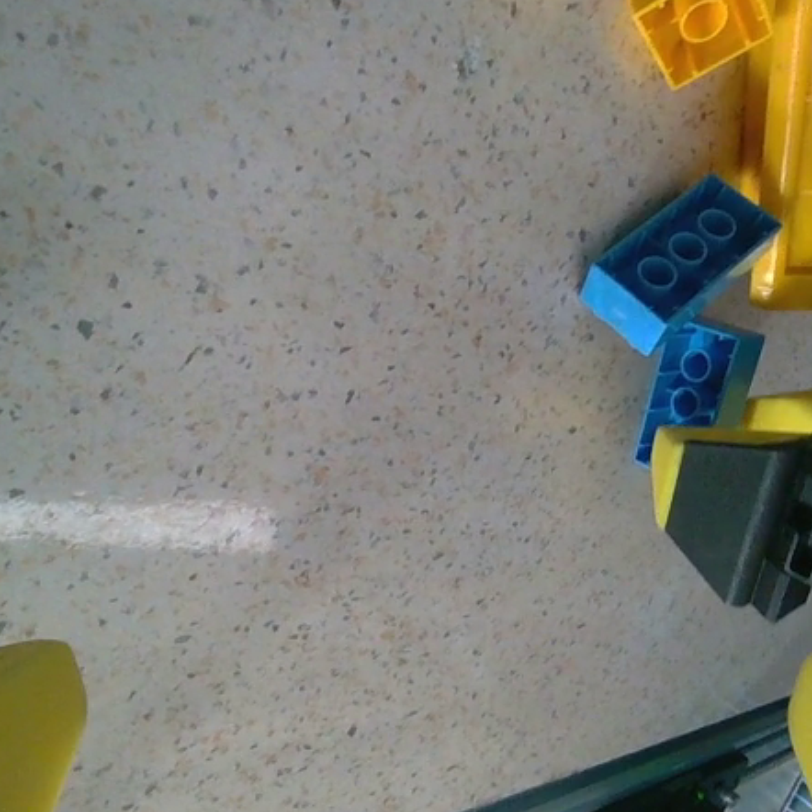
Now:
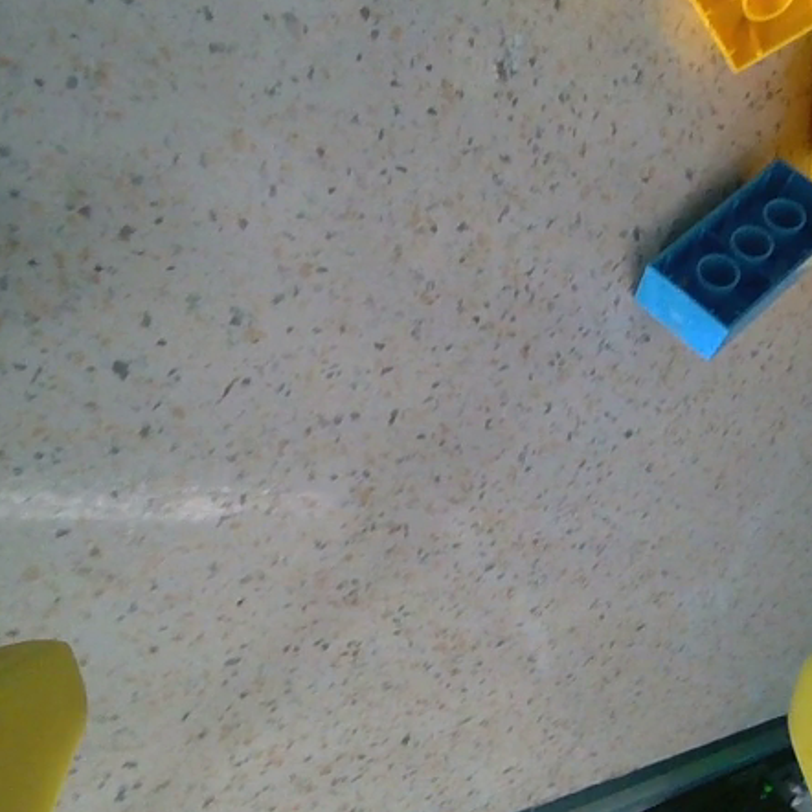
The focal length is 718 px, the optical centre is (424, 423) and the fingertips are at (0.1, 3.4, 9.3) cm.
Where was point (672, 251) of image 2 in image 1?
[615, 252]
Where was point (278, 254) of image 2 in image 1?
[245, 226]
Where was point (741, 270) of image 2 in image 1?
[678, 272]
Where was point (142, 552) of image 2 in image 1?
[97, 517]
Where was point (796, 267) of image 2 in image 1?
[727, 271]
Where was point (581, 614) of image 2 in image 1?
[525, 609]
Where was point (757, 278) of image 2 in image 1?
[693, 280]
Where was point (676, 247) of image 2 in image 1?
[619, 248]
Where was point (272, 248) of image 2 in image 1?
[240, 220]
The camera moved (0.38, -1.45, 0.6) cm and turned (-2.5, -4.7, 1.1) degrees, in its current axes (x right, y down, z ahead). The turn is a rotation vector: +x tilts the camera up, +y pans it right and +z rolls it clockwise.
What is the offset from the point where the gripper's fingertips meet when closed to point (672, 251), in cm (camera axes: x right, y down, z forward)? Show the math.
Same point in image 1: (615, 252)
Lens distortion: small
Without the rotation = (615, 252) rotated by (2.5, 4.7, -1.1) degrees = (679, 209)
Shift in y = 209 - 251 = -42 px
Pixels from centre = 209 - 423 = -214 px
Depth = (focal length * move down - pixels from centre * move ahead) / shift = (718 * (-1.45) - (-214) * 0.6) / (-42) = (-1041.1 - (-128.4)) / (-42) = -912.7 / (-42) = 21.7 cm
Right of the camera = (x - centre x) * depth / focal length = (672 - 424) * 21.7 / 718 = 7.5 cm
Down from the camera = (y - centre y) * depth / focal length = (251 - 423) * 21.7 / 718 = -5.2 cm
From the fingertips = (right, down, depth) - fingertips = (7.5, -5.2, 21.7) - (0.1, 3.4, 9.3) = (7.4, -8.6, 12.4) cm
Between the fingers? no
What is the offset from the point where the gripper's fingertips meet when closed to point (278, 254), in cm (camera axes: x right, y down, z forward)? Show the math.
Same point in image 1: (245, 226)
Lens distortion: small
Without the rotation = (245, 226) rotated by (2.5, 4.7, -1.1) degrees = (301, 198)
Shift in y = 198 - 254 = -56 px
Pixels from centre = 198 - 423 = -225 px
Depth = (focal length * move down - pixels from centre * move ahead) / shift = (718 * (-1.45) - (-225) * 0.6) / (-56) = (-1041.1 - (-135)) / (-56) = -906.1 / (-56) = 16.2 cm
Right of the camera = (x - centre x) * depth / focal length = (278 - 424) * 16.2 / 718 = -3.3 cm
Down from the camera = (y - centre y) * depth / focal length = (254 - 423) * 16.2 / 718 = -3.8 cm
From the fingertips = (right, down, depth) - fingertips = (-3.3, -3.8, 16.2) - (0.1, 3.4, 9.3) = (-3.4, -7.2, 6.9) cm
Between the fingers? no
